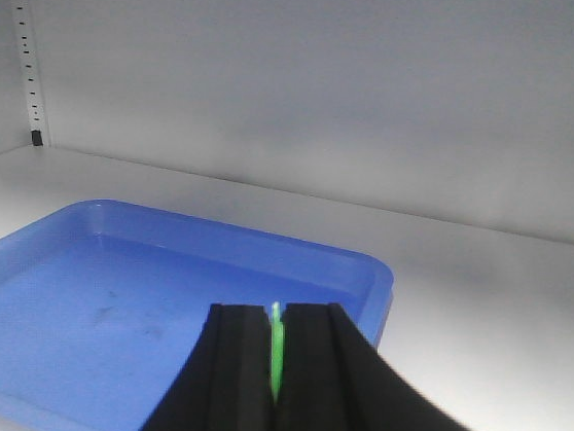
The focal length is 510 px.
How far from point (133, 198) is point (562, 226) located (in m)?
0.478

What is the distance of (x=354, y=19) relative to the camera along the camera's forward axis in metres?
0.550

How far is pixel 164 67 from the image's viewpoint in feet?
2.152

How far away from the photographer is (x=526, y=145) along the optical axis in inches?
21.14

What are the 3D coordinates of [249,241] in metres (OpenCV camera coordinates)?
(-0.034, 0.023, 0.461)

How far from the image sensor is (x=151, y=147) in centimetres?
71.0

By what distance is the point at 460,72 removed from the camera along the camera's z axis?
20.98 inches

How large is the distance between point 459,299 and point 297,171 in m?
0.273

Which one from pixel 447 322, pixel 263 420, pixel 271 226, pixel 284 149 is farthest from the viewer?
pixel 284 149

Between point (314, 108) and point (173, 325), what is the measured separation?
0.327m

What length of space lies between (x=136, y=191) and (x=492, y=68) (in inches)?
16.65

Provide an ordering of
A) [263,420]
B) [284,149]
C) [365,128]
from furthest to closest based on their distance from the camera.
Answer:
1. [284,149]
2. [365,128]
3. [263,420]

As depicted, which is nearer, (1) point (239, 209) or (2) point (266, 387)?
(2) point (266, 387)

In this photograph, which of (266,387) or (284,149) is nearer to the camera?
(266,387)

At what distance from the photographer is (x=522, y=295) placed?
45.2 cm

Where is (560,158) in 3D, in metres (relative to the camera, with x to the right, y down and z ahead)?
(0.277, -0.058, 0.530)

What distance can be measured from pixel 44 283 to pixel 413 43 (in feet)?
1.392

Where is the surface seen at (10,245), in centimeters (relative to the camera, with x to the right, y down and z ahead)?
(-23.2, 2.5, 42.8)

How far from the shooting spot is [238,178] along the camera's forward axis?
2.221 feet

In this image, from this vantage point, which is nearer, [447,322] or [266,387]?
[266,387]

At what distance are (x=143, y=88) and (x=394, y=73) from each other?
0.332 meters

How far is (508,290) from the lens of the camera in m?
0.459

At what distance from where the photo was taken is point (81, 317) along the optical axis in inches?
15.21
